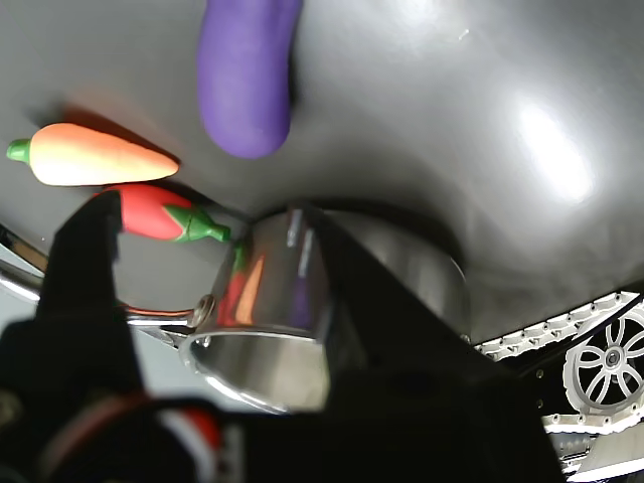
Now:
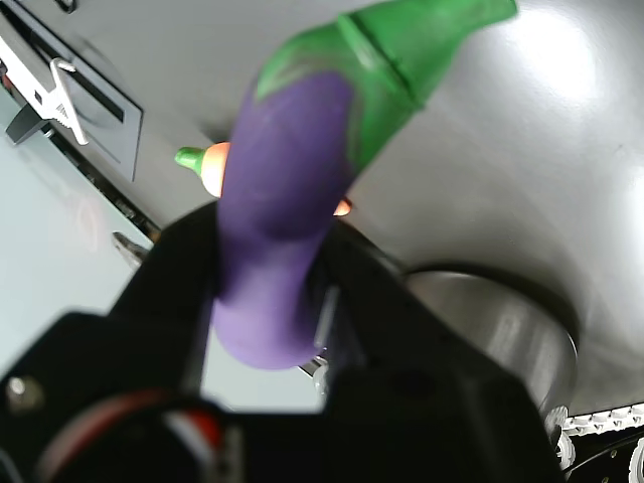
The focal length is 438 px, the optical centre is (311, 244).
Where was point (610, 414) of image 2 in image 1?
[523, 333]
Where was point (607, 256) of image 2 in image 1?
[476, 162]
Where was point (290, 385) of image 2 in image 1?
[177, 368]
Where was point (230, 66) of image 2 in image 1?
[44, 45]
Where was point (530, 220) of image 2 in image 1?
[377, 138]
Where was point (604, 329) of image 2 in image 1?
[491, 244]
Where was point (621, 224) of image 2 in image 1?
[486, 124]
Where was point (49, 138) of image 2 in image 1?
out of view
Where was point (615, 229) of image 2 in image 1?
[480, 131]
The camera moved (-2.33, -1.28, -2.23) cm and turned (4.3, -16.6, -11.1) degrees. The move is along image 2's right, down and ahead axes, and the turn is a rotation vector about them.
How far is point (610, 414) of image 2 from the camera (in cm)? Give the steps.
Match in image 1: (523, 333)
Lens distortion: too large to triangulate
Depth: about 30.3 cm
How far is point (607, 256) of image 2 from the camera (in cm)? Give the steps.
Match in image 1: (476, 162)
Lens distortion: too large to triangulate
Depth: about 21.4 cm
